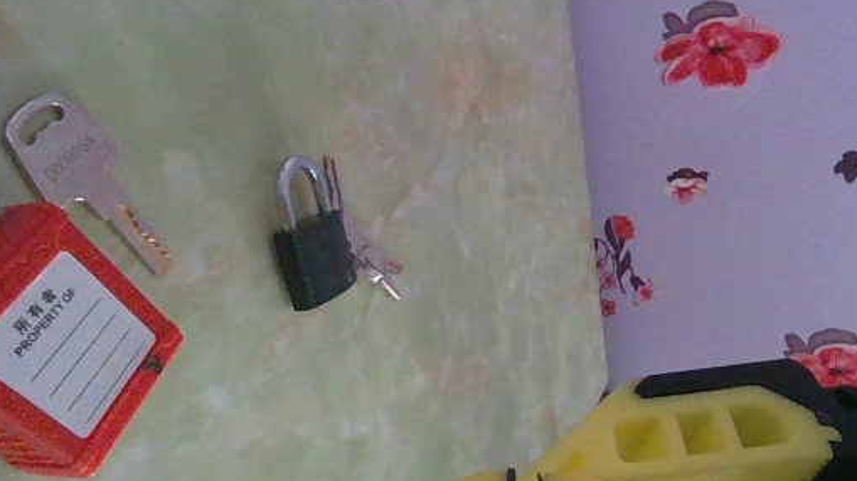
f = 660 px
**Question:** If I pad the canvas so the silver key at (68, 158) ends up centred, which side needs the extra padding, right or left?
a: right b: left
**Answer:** b

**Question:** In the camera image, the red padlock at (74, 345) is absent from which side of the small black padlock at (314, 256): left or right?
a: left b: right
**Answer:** b

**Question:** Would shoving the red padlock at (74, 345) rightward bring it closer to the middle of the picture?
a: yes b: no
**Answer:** a

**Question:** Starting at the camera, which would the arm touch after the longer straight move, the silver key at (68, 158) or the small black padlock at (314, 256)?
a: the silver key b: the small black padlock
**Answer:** b

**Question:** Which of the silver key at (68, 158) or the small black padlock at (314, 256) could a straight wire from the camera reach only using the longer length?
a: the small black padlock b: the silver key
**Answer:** a

